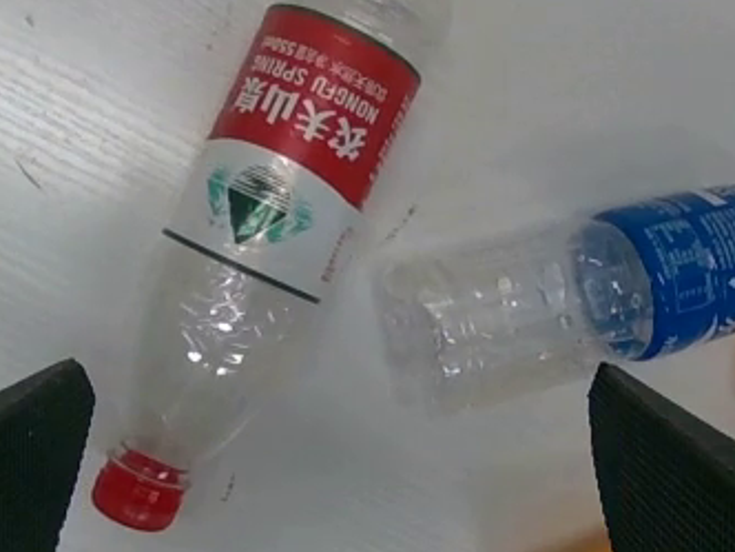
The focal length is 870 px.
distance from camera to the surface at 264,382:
0.313 m
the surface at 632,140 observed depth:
0.388 m
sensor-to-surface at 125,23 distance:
0.331 m
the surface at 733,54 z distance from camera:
0.398 m
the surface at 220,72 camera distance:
0.341 m
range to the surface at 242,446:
0.356 m
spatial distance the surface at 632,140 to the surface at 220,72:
0.183 m
